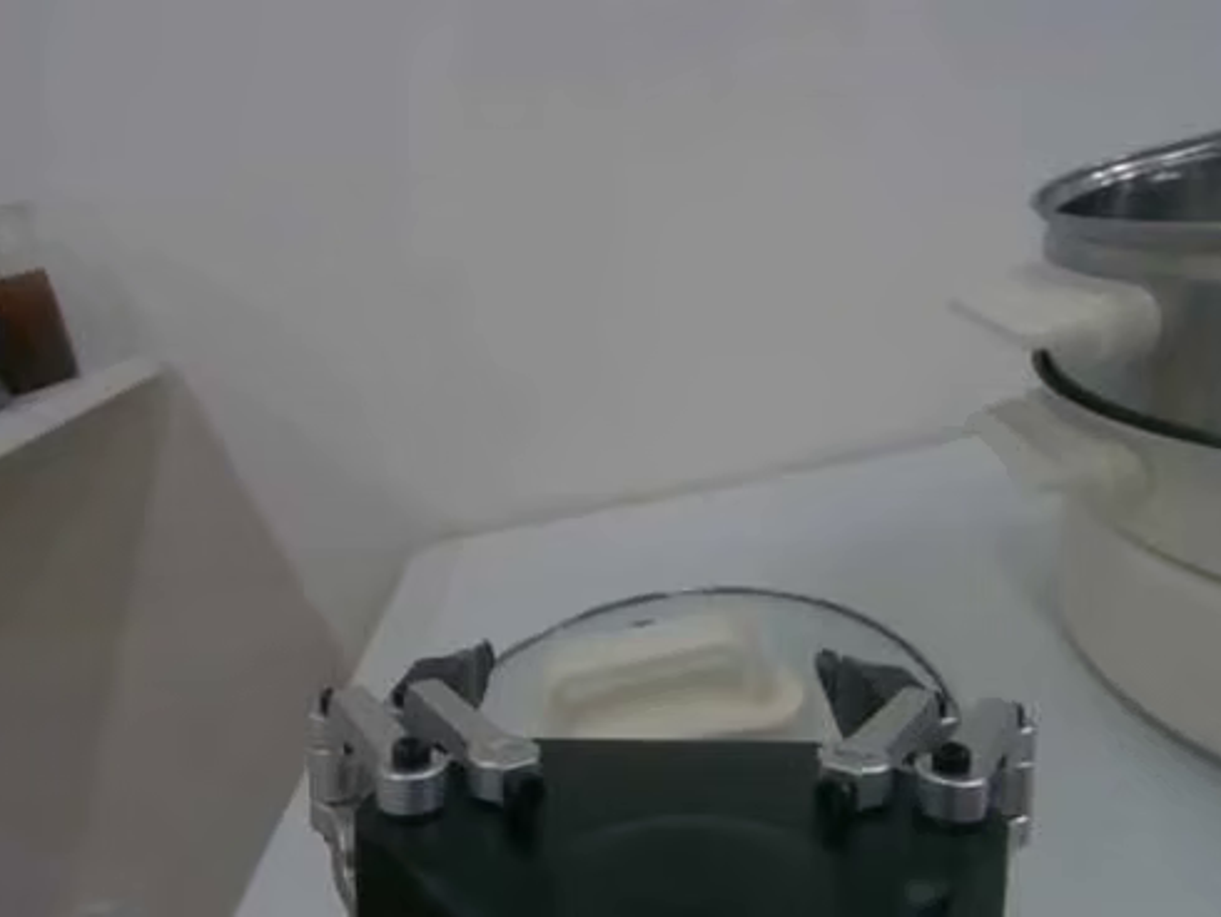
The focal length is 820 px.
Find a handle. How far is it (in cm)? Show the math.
Position in the image: (1080, 317)
Edge pixels: (970, 292), (1157, 336)
Apparent size = √((1157 − 970)² + (336 − 292)²) = 192 px
Actual size ≈ 7.1 cm
Distance from the camera = focal length × actual size / apparent size = 820 × 7.1 / 192 = 30.3 cm
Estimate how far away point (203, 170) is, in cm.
59.7
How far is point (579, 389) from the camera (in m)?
0.645
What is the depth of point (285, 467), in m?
0.674
